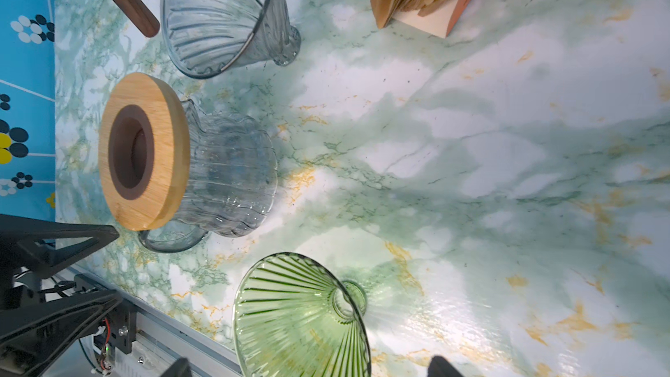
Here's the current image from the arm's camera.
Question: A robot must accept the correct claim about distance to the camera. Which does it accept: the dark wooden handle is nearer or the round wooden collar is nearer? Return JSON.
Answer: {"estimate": "the round wooden collar is nearer"}

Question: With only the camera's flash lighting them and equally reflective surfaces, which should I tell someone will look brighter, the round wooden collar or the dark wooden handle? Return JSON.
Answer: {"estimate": "the round wooden collar"}

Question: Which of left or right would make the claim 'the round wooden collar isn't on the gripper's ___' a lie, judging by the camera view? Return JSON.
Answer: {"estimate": "left"}

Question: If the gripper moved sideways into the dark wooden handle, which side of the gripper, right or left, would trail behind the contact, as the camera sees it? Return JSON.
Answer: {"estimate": "right"}

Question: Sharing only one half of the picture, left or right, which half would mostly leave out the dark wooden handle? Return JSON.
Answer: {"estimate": "right"}

